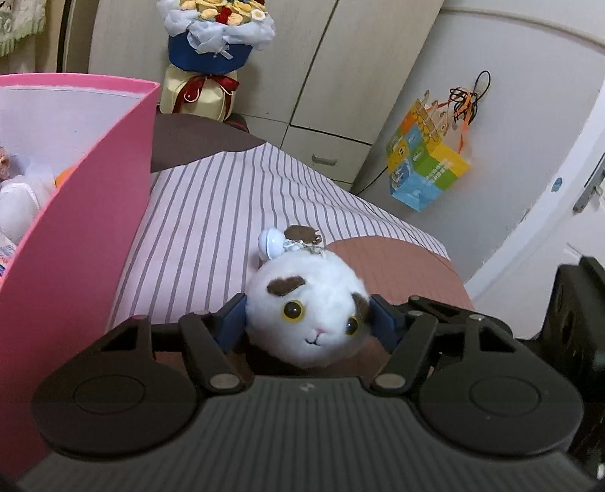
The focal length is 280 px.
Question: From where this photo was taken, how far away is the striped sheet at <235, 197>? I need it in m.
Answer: 0.268

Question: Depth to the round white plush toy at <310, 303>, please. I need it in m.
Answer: 0.134

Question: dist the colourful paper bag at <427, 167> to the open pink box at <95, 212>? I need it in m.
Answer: 0.643

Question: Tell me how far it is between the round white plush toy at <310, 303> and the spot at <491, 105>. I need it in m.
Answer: 0.708

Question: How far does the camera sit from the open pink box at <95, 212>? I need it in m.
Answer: 0.107

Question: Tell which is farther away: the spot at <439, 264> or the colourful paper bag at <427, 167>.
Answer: colourful paper bag at <427, 167>

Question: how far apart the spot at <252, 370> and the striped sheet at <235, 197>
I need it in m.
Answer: 0.166

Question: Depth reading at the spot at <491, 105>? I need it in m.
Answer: 0.538

